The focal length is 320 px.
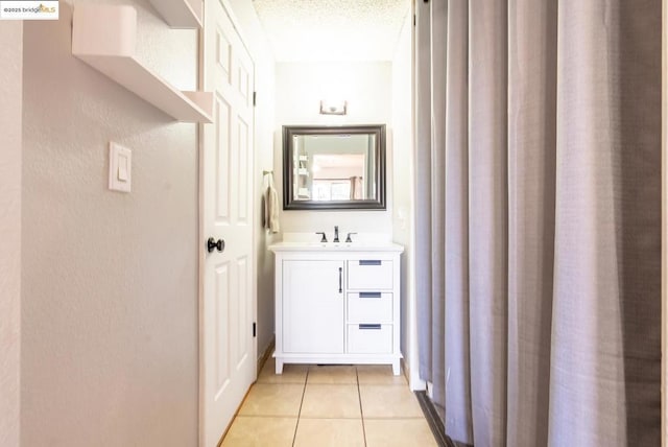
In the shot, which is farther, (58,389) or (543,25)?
(543,25)

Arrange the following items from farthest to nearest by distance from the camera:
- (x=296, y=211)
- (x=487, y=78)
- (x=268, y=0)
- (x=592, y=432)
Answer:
1. (x=296, y=211)
2. (x=268, y=0)
3. (x=487, y=78)
4. (x=592, y=432)

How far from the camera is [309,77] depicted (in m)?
2.76

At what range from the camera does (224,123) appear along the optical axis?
1581 millimetres

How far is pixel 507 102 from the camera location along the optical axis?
3.21ft

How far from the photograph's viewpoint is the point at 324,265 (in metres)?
2.15

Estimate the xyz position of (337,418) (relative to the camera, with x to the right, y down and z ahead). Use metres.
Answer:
(0.02, 1.02, 1.68)

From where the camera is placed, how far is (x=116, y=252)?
2.64ft

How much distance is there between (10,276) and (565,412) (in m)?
0.99

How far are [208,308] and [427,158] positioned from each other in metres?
1.26

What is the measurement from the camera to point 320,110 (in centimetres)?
272

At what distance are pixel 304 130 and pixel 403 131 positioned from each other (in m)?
0.89

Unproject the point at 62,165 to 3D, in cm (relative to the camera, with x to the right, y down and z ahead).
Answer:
(-54, -12, 64)

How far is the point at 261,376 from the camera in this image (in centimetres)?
214

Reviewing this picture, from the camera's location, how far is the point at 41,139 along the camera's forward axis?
0.60 metres

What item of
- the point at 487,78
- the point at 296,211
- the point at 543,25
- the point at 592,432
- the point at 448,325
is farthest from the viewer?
the point at 296,211

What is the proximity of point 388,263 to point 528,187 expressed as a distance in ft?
4.50

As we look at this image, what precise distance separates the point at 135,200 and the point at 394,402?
1.69m

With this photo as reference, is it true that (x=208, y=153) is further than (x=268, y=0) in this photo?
No

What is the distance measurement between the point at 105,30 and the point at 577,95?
0.96 meters

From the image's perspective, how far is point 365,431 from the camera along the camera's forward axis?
158 cm

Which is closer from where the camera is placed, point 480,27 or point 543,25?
point 543,25

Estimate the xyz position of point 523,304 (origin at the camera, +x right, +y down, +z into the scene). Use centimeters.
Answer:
(49, 21, 84)
